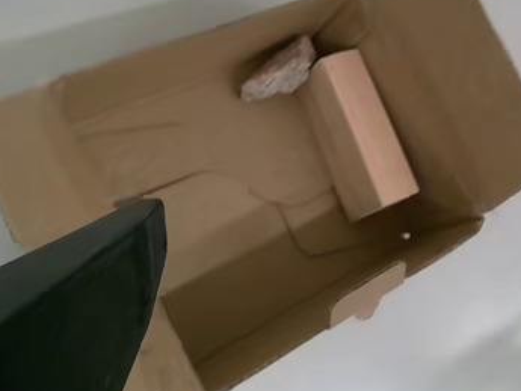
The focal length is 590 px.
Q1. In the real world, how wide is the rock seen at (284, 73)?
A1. Roughly 31 mm.

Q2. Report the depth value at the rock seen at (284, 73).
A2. Approximately 466 mm.

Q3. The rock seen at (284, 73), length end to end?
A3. About 66 mm.

